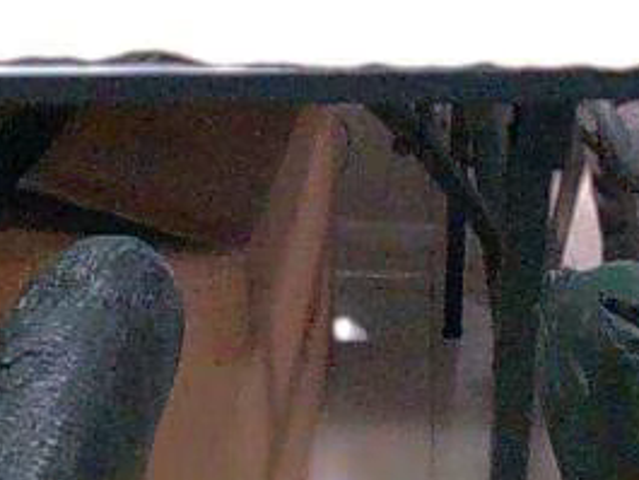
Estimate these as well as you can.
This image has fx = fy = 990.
Next: point 8,266 or point 61,63, which is closer to the camera?
=> point 61,63
Give the depth of point 481,20 relative to the camera. (in m)
=> 0.479 m
Quick one: depth of point 584,473? (in m)
=> 0.092 m
camera to point 437,440 distance pls
(in m)
=> 1.113 m
How far off is point 616,47 from whoever took this picture? (in m)
=> 0.452 m
Now find how far point 8,266 is from point 437,440. (in m)
=> 0.590 m
I need the actual distance from point 61,63 to point 584,473, not the on-screen one. (in m)
=> 0.396 m
